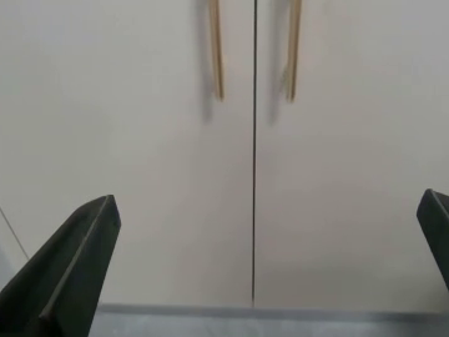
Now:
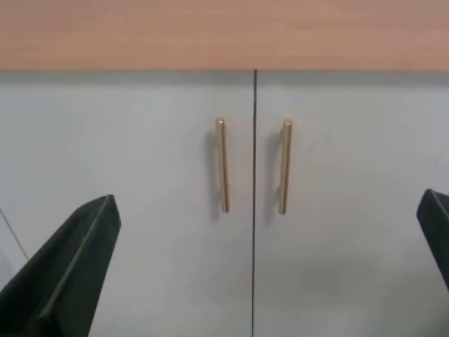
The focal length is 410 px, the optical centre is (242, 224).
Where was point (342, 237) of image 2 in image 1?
[361, 147]
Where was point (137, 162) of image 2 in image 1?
[110, 33]
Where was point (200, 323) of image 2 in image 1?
[193, 271]
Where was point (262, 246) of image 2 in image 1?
[264, 160]
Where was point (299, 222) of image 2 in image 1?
[310, 124]
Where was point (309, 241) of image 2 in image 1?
[322, 152]
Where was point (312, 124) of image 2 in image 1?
out of view
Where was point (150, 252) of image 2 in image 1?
[131, 170]
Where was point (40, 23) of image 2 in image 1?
out of view
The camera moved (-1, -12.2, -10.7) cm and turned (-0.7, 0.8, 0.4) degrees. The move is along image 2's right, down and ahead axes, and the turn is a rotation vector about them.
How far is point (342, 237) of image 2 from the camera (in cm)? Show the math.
Same point in image 1: (361, 147)
Lens distortion: small
With the camera's turn undone = (361, 147) rotated by (0.7, -0.8, -0.4) degrees = (355, 141)
Shift in y = 141 - 237 = -96 px
Pixels from centre = 141 - 224 = -83 px
Depth = (focal length × move down - pixels from centre × move ahead) / shift = (410 × (-12.2) - (-83) × (-10.7)) / (-96) = (-5002 - 888.1) / (-96) = -5890.1 / (-96) = 61.4 cm
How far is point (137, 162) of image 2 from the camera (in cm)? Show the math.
Same point in image 1: (110, 33)
Lens distortion: small
With the camera's turn undone = (110, 33) rotated by (0.7, -0.8, -0.4) degrees = (102, 27)
Shift in y = 27 - 162 = -135 px
Pixels from centre = 27 - 224 = -197 px
Depth = (focal length × move down - pixels from centre × move ahead) / shift = (410 × (-12.2) - (-197) × (-10.7)) / (-135) = (-5002 - 2107.9) / (-135) = -7109.9 / (-135) = 52.7 cm
